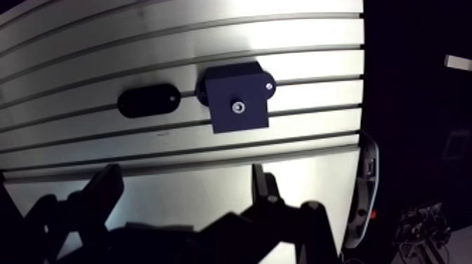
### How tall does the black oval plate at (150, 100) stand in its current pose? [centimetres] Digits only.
2.2

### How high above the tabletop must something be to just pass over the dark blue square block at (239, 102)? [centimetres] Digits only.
7.7

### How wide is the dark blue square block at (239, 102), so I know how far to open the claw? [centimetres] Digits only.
7.2

